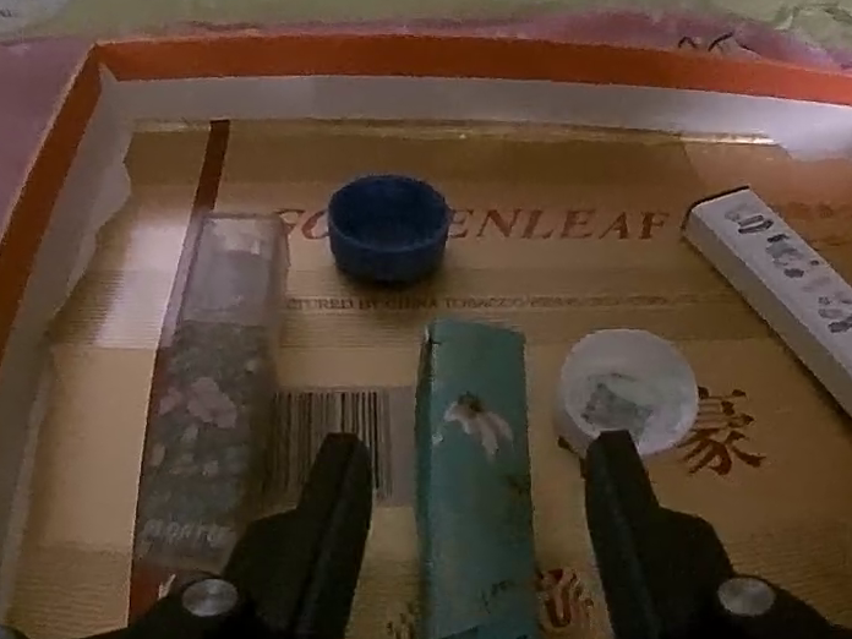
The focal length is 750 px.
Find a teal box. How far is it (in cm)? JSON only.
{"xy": [475, 478], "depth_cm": 13.9}
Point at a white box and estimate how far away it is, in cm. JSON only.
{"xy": [835, 334], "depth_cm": 17.1}
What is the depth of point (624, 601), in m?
0.09
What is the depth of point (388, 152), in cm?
21.9
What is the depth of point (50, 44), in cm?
24.8
